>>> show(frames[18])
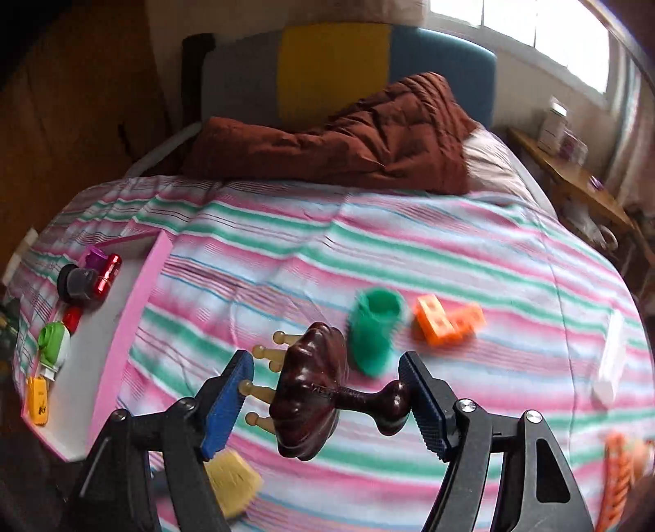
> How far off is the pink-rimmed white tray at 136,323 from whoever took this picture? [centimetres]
21.1 cm
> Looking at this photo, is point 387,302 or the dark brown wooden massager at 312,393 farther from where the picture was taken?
point 387,302
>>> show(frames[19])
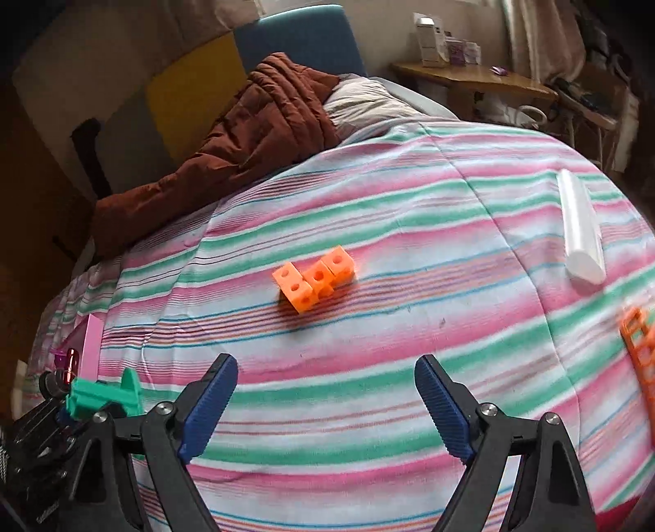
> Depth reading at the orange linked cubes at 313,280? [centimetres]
19.4 cm
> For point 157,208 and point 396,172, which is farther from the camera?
point 157,208
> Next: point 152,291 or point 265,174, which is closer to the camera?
point 152,291
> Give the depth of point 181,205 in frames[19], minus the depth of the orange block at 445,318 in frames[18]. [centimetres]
12.2 cm
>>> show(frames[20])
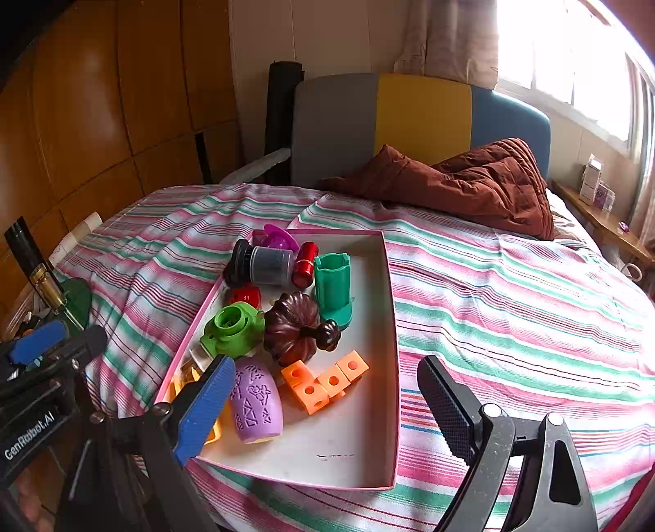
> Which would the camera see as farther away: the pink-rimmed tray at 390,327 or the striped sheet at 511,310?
the striped sheet
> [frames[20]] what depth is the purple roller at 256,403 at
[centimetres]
16.4 cm
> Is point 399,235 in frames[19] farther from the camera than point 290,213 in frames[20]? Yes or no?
no
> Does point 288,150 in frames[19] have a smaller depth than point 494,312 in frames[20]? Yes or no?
no
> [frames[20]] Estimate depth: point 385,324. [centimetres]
24.1 cm
